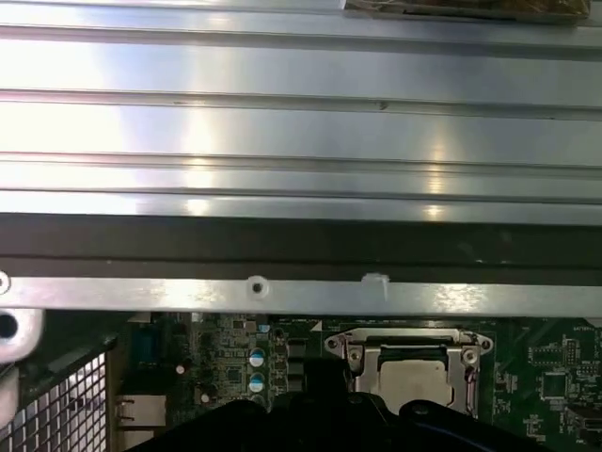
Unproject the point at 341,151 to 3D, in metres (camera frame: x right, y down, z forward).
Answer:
(0.029, -0.053, 0.251)

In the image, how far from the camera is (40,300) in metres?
0.07

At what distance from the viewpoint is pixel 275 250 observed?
7.2 centimetres

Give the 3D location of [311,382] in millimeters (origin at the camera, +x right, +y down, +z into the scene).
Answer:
(5, 53, 130)

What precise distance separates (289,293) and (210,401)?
0.591 ft

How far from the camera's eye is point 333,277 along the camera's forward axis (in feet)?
0.24

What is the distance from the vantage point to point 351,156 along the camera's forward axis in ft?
0.82

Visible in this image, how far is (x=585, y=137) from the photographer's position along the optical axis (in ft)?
0.84

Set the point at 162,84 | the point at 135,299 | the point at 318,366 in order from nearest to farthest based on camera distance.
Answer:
the point at 135,299 → the point at 318,366 → the point at 162,84

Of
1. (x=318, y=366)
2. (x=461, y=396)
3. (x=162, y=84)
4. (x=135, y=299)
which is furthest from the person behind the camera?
(x=162, y=84)

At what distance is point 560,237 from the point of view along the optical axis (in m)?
0.07

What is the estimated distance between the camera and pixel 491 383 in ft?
0.75

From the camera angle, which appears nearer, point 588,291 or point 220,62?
point 588,291

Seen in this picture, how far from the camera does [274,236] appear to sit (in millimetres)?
72

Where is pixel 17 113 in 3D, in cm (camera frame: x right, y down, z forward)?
(-18.4, -7.6, 24.1)

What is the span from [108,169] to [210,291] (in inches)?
8.31

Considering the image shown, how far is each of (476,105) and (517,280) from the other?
0.22 meters

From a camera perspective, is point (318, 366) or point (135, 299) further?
point (318, 366)

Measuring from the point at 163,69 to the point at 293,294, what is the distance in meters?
0.22

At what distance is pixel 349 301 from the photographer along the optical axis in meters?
0.07

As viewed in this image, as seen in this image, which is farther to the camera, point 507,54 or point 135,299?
point 507,54

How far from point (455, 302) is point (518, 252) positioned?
16 mm

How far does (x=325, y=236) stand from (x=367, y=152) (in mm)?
192
